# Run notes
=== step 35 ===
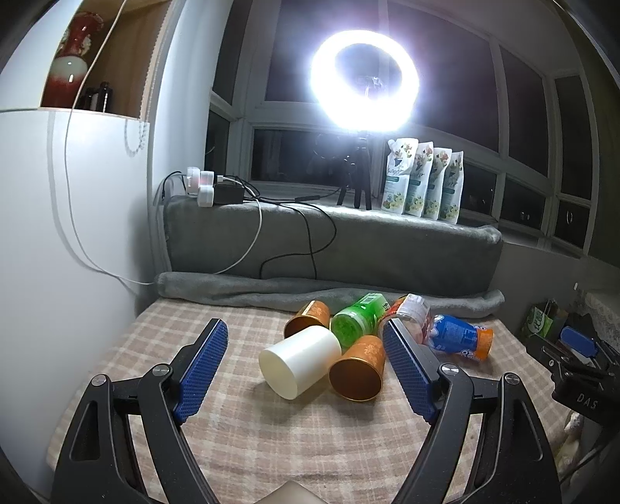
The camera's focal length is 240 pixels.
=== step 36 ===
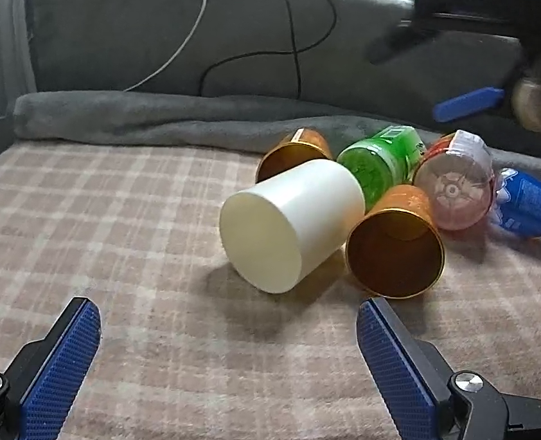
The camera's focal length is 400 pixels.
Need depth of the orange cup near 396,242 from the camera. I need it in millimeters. 310
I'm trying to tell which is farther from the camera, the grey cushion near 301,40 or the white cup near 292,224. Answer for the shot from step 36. grey cushion
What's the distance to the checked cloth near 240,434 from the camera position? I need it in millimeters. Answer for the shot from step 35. 211
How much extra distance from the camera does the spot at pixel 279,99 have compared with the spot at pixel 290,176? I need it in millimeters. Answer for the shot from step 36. 181
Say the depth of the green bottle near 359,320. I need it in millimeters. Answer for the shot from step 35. 361
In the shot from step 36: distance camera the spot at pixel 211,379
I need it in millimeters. 213
